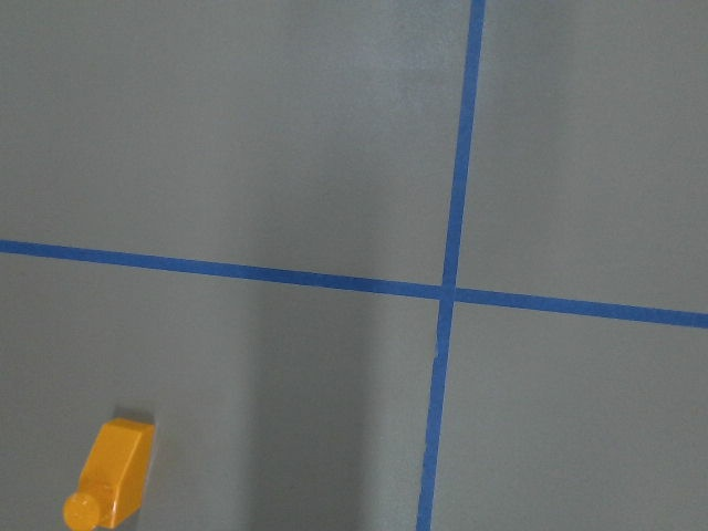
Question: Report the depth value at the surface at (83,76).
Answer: 0.400 m

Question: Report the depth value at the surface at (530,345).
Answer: 0.357 m

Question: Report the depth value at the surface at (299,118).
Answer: 0.380 m

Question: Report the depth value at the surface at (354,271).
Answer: 0.372 m

